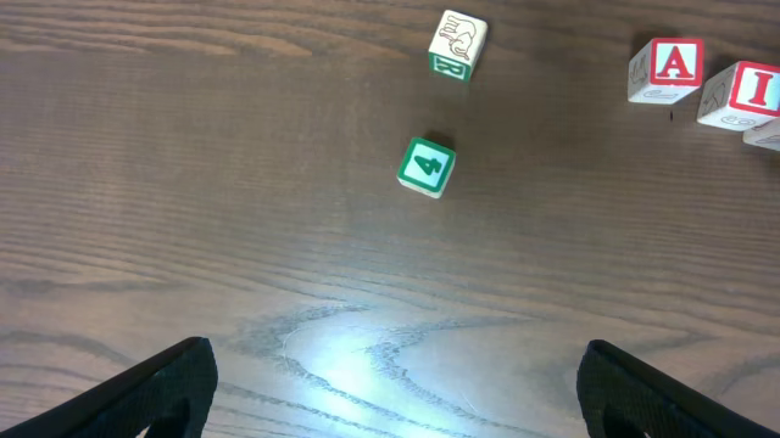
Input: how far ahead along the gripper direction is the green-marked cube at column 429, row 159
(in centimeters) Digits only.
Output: 17.2
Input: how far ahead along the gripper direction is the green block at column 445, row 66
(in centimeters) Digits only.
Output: 21.8
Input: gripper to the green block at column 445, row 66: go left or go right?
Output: right
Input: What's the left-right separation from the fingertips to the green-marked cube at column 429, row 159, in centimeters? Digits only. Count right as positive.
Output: 2.3
